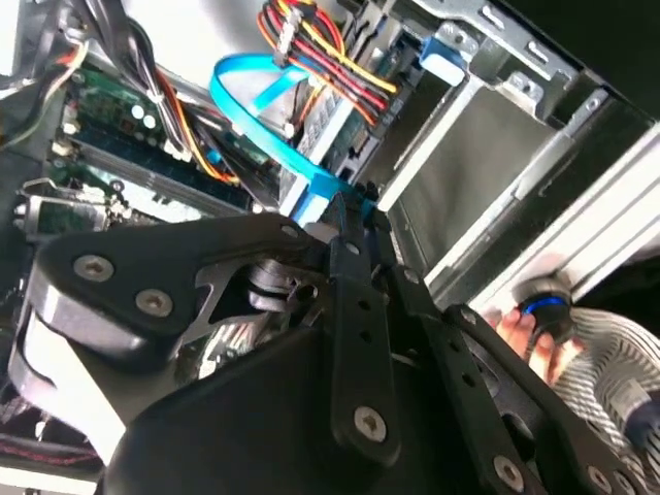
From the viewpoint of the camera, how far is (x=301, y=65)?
0.17 meters

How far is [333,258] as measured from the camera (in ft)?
0.36

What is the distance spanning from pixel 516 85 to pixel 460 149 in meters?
0.11

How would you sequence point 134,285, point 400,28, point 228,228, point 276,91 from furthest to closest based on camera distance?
point 276,91 → point 400,28 → point 228,228 → point 134,285

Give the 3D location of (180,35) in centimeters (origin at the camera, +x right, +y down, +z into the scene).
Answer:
(-10.4, -14.9, 28.8)

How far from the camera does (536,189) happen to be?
6.96 inches

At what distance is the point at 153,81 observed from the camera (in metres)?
0.23

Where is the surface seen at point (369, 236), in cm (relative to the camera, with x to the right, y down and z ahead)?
(1.5, -0.3, 14.4)

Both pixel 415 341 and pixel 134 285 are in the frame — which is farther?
pixel 415 341

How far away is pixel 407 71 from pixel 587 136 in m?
0.08

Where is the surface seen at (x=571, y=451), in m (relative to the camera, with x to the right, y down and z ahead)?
(0.049, 0.042, 0.082)

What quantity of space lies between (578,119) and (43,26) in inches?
10.09

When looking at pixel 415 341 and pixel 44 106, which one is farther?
pixel 44 106

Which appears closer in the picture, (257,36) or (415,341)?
(415,341)

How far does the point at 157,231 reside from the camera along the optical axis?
86 millimetres

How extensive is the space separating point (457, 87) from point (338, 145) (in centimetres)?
5.7

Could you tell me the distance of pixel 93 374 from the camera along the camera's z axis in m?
0.06

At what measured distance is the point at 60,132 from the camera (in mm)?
286

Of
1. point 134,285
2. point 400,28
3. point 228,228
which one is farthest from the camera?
point 400,28

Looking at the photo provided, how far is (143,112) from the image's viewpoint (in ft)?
0.97

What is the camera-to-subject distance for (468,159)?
0.852ft

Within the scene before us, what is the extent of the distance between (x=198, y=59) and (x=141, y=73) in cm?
7.9

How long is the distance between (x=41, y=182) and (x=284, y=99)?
0.634ft
